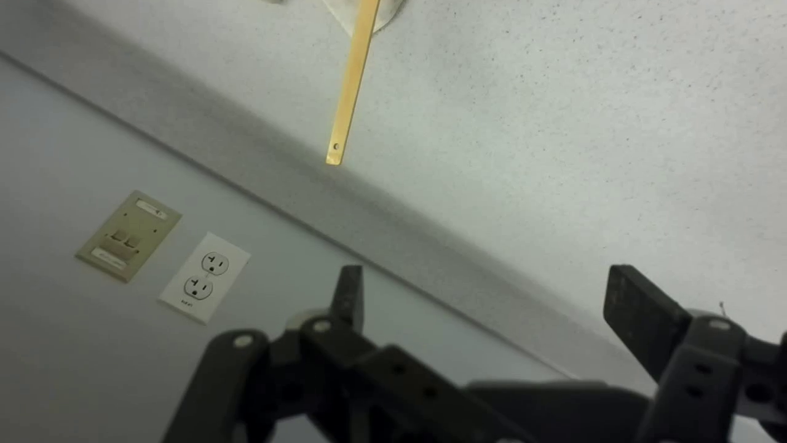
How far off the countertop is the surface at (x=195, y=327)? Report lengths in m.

0.301

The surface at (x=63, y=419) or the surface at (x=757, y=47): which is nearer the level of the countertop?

surface at (x=757, y=47)

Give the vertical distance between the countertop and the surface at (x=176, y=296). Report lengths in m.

0.278

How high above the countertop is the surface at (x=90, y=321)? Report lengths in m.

0.347

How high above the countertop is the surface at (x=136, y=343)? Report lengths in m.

0.346

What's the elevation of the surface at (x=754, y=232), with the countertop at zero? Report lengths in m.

0.000

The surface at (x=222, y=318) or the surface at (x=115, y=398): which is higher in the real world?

surface at (x=115, y=398)

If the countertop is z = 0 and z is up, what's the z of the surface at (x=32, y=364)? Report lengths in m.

0.409

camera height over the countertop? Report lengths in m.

0.436

